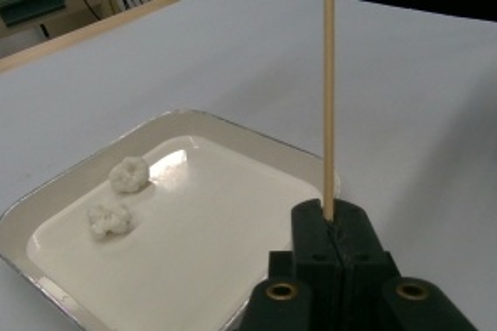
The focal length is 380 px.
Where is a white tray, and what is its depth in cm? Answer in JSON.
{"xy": [150, 284], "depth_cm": 19.2}
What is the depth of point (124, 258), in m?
0.203
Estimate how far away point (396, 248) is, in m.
0.205
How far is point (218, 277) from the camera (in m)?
0.194
